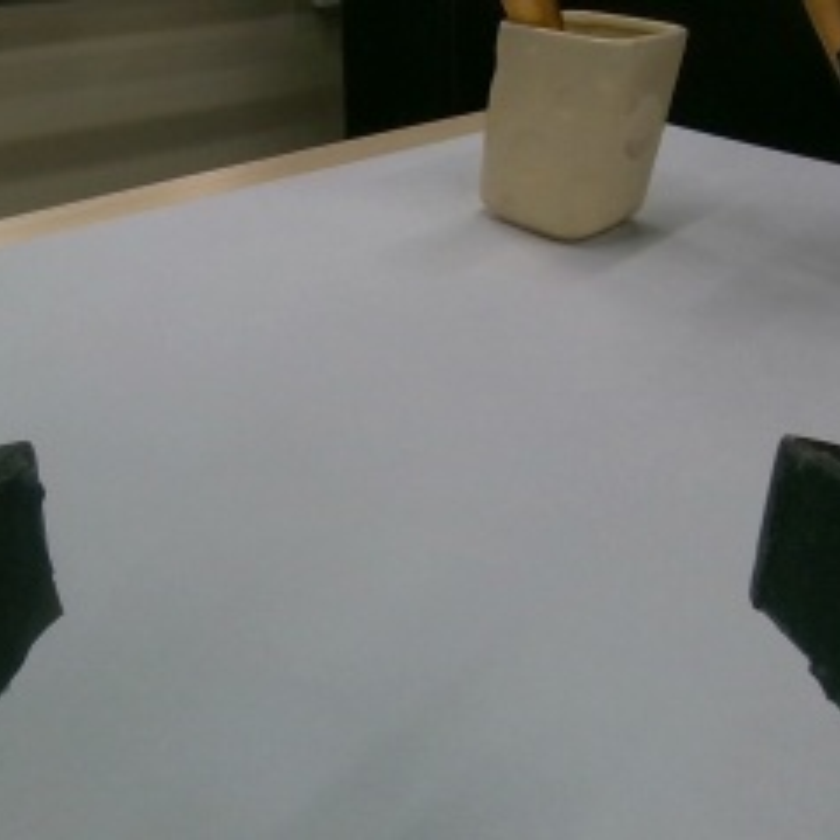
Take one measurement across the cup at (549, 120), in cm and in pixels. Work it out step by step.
Actual size ≈ 9.7 cm
Endpoints: (487, 112), (660, 137)
Size in pixels = sqrt((660 - 487)^2 + (137 - 112)^2) = 175 px
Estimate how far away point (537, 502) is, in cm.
25.6
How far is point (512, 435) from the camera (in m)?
0.287
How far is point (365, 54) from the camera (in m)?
1.359
